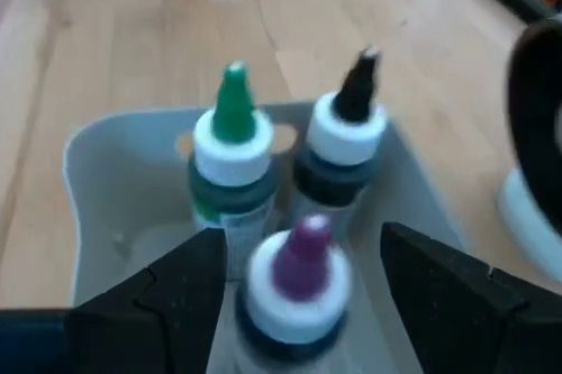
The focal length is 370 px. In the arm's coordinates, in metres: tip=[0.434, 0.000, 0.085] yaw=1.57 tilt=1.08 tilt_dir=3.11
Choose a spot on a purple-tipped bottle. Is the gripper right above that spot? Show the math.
Purple-tipped bottle: at (296, 279)
Going straight down, the gripper lands at: (280, 335)
Offset right in the picture ≈ -0.005 m (measured parallel to the ground, though from here the point appears right of the landing spot)
Offset up in the picture ≈ -0.019 m (measured parallel to the ground, though from here the point appears above the landing spot)
Picture right, in the arm's axes = (cos(yaw), sin(yaw)) = (cos(1.57), sin(1.57)) = (0.001, 1.000)
Picture up, in the arm's axes = (-sin(yaw), cos(yaw)) = (-1.000, 0.001)
Move = offset right × picture right + offset up × picture up = -0.005 × (0.001, 1.000) + (-0.019) × (-1.000, 0.001) = (0.019, -0.005) m
Goal = tip + move = (0.434, 0.000) + (0.019, -0.005) = (0.453, -0.005) m
Length of the move = √(0.019² + (-0.005)²) = 0.01965 m
Lined up (within 0.02 m)? 0.01965 < 0.02, so yes
